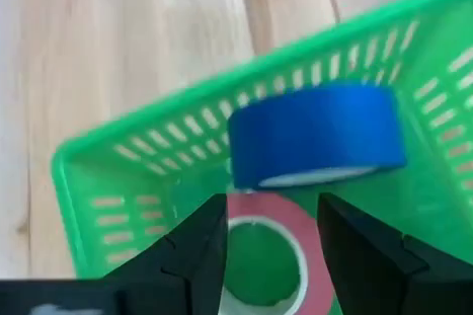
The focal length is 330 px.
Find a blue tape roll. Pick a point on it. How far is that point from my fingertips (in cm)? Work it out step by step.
Where the fingertips would meet: at (280, 212), depth ≈ 10.9 cm
Blue tape roll: at (316, 138), depth ≈ 9.7 cm
Forward = object depth - fingertip depth = 9.7 - 10.9 = -1.2 cm
Right of the fingertips ≈ 0.9 cm
Down from the fingertips ≈ -2.4 cm
Distance = √(forward² + right² + down²) = √((-1.2)² + 0.9² + (-2.4)²) = 2.8 cm
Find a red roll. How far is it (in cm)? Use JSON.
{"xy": [265, 280], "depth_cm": 14.4}
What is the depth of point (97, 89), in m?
0.180
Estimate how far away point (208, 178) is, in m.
0.159
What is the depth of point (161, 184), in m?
0.159
